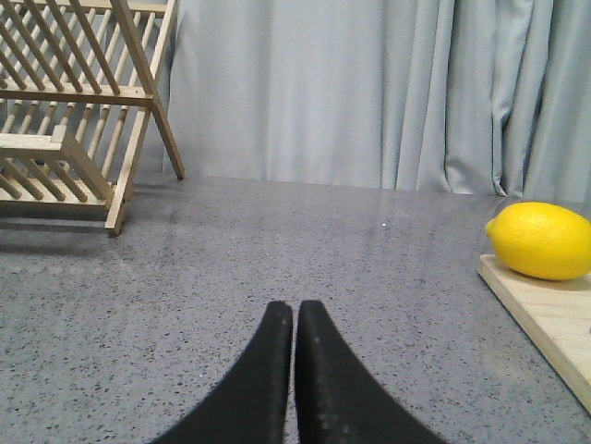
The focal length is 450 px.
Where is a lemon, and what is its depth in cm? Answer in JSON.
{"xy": [540, 240], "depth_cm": 37.2}
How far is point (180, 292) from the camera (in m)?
0.38
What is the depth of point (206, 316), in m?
0.34
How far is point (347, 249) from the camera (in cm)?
49.4
